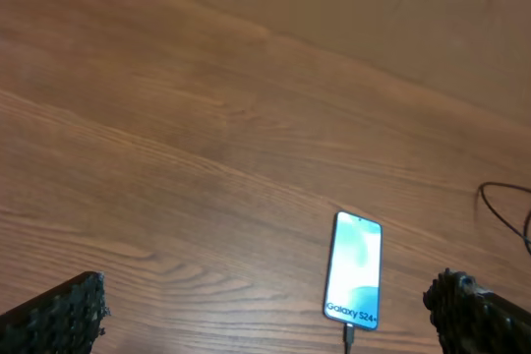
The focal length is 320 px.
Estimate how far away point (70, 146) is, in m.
0.46
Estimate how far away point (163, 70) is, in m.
0.57
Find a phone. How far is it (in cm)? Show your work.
Pixel: (352, 288)
Endpoints: (350, 322), (361, 218)
Apparent span = √((361 − 350)² + (322 − 218)²) = 105 px
Real span ≈ 15.3 cm
Distance = focal length × real span ÷ apparent span = 320 × 15.3 ÷ 105 = 46.6 cm
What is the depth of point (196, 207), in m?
0.45
